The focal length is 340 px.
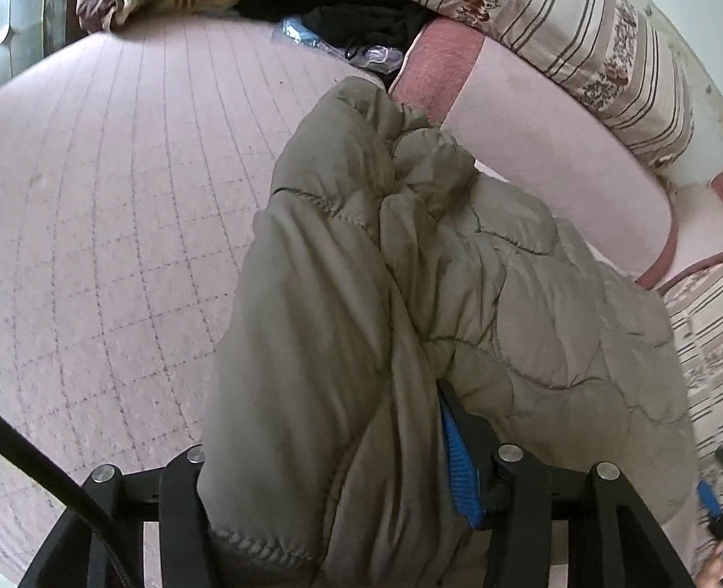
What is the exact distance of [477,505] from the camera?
63mm

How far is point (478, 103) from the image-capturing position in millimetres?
517

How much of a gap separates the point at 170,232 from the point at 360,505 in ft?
0.768

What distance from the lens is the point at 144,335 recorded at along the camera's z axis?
0.182m

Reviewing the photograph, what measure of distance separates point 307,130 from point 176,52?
453 millimetres

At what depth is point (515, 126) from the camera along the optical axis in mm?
530

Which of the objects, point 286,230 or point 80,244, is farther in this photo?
point 80,244

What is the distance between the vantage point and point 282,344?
7.7cm

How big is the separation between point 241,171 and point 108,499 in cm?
29.7

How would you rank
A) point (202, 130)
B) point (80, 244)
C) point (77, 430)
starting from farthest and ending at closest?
1. point (202, 130)
2. point (80, 244)
3. point (77, 430)

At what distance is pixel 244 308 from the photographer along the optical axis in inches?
3.17

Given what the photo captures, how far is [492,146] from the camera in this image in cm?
56.3

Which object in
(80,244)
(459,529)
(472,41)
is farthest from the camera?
(472,41)

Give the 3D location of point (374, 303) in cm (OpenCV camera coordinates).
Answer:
(0.4, 0.3, 9.7)

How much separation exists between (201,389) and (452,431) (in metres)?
0.155

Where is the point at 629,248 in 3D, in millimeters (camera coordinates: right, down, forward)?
(638, -109, 629)

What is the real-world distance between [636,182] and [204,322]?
85.3 cm

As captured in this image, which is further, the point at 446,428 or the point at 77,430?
the point at 77,430

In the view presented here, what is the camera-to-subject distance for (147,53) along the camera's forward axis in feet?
1.109

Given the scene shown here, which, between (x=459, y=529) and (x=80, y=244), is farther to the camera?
(x=80, y=244)

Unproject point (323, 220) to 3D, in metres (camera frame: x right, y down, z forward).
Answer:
(-0.012, -0.023, 0.104)

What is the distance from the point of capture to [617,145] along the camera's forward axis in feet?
1.796

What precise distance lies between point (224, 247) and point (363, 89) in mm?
151
